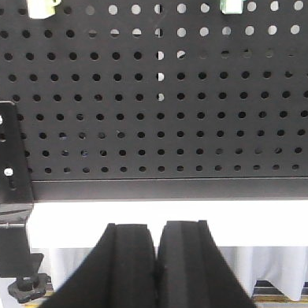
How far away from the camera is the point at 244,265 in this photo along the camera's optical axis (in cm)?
125.8

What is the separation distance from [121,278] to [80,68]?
0.23 metres

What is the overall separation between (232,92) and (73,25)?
128 mm

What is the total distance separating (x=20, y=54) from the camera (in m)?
0.29

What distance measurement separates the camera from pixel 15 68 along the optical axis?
294 millimetres

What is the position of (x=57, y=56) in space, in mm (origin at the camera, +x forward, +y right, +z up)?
(289, -72, 73)

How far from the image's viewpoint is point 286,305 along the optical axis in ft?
4.33

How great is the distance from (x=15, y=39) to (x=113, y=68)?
7.4 centimetres

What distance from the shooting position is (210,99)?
0.30 meters

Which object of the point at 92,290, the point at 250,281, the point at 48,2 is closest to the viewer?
the point at 92,290

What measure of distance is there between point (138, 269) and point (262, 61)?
238 millimetres

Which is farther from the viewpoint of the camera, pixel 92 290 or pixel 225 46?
pixel 225 46

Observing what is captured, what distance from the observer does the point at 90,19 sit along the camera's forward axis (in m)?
0.28

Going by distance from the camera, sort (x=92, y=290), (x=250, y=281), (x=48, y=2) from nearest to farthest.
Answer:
(x=92, y=290)
(x=48, y=2)
(x=250, y=281)

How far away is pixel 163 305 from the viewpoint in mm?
78

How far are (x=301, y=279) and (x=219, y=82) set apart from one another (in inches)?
46.88

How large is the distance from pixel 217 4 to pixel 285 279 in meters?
1.22

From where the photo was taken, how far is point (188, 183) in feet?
1.11

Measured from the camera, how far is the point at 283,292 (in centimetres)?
133.5

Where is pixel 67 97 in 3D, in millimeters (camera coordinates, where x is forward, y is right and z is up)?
(304, -68, 44)

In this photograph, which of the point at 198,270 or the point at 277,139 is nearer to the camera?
the point at 198,270

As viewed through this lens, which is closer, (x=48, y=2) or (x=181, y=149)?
(x=48, y=2)

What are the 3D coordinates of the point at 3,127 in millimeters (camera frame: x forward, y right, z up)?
(314, -121, 21)
